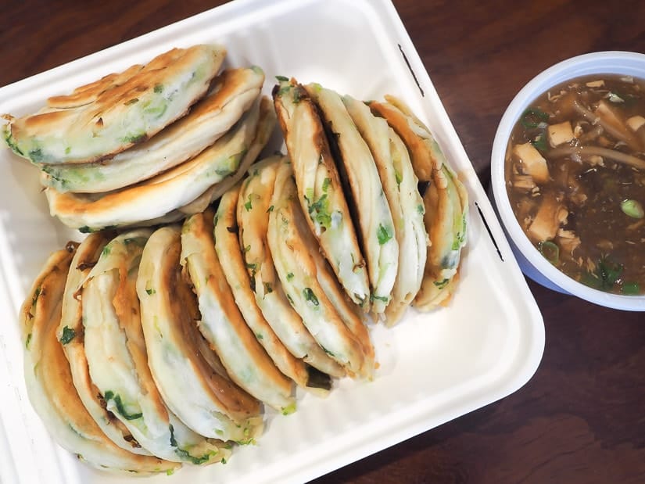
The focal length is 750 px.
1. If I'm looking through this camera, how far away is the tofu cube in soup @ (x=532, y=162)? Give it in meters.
The depth is 0.345 m.
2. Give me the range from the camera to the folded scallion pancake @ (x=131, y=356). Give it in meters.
That's 0.322 m.
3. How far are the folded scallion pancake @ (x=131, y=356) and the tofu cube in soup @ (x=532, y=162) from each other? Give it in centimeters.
The distance is about 19.9 cm.
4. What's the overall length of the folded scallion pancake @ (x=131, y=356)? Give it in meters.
That's around 0.093 m.
